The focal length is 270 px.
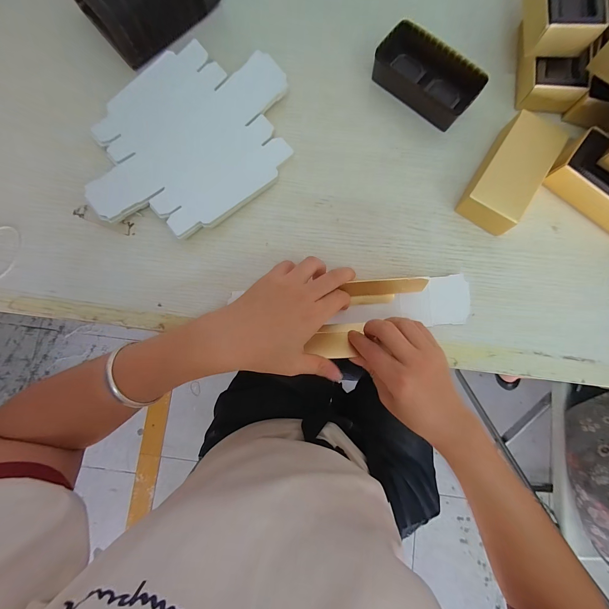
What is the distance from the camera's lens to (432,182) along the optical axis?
0.995 ft

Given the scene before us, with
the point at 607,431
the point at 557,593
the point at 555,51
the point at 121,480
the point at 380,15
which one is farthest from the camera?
the point at 121,480

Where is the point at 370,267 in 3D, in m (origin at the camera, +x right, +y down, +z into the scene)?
(0.071, -0.040, 0.295)

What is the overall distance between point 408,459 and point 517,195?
0.409m

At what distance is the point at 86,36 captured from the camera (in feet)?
1.110

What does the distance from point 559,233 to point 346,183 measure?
9.41 inches

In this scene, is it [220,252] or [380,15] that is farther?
[380,15]

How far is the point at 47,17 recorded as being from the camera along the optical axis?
33.1 cm

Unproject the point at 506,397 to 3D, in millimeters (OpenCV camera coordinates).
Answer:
(688, 318, 930)

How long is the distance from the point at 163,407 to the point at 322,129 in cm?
103.2

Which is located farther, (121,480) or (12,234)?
(121,480)

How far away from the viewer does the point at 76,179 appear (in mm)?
313

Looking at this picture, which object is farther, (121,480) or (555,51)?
(121,480)

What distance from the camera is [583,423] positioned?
0.518m

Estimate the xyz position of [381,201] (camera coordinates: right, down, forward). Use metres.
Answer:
(0.086, -0.115, 0.303)

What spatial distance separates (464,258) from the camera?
296mm

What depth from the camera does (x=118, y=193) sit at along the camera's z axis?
0.954 feet

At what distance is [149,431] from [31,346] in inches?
22.23

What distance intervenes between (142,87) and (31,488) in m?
0.389

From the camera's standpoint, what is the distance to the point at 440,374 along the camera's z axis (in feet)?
0.782

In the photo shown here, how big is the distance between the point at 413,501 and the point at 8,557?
45.9 centimetres

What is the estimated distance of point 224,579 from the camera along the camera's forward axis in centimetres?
16.5

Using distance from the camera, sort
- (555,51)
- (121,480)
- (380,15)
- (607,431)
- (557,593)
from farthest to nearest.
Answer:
(121,480) → (607,431) → (380,15) → (555,51) → (557,593)
